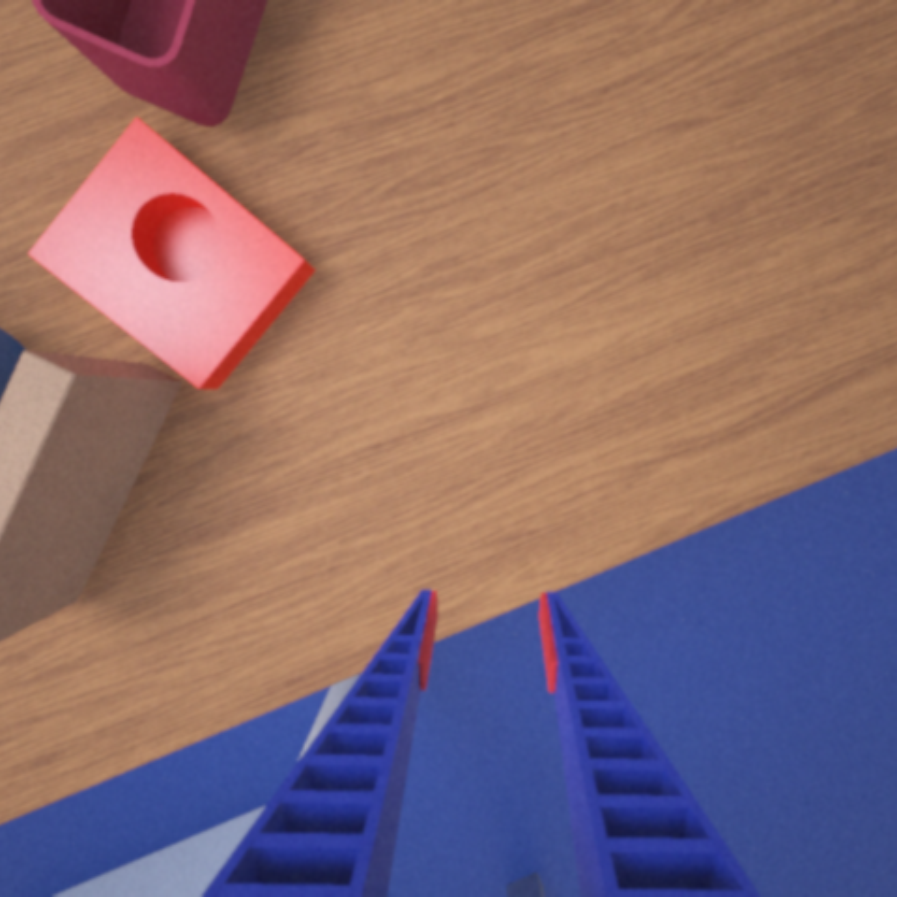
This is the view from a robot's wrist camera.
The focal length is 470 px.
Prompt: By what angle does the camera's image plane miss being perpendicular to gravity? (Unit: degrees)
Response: around 6°

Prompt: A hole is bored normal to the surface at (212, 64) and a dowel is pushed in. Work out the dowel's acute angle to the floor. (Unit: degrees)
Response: around 0°

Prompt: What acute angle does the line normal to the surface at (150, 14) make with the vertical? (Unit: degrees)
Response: around 0°

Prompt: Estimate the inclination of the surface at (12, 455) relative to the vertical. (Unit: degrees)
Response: around 90°

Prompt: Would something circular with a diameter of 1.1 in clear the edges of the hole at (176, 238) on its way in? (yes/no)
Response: yes

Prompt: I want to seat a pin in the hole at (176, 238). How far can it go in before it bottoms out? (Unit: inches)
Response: around 0.7 in

